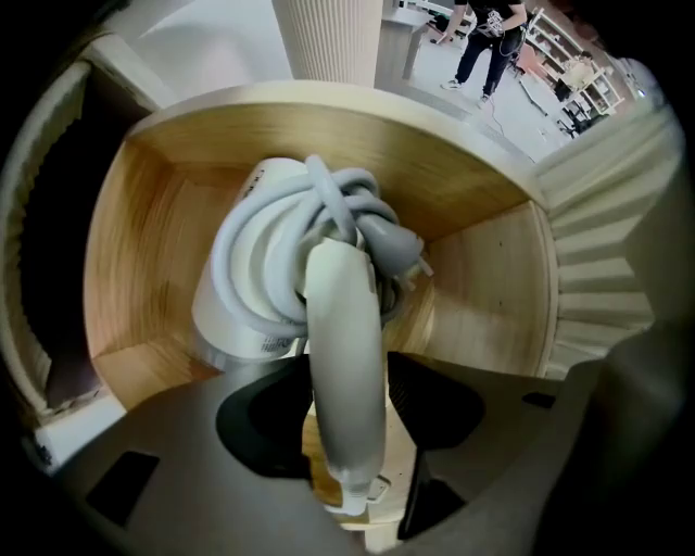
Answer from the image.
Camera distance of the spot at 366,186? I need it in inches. ~2.7 in
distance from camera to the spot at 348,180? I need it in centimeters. ~6.1 cm
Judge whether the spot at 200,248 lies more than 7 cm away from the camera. yes
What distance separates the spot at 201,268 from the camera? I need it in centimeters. ~13.5 cm
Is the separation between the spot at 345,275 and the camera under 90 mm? yes
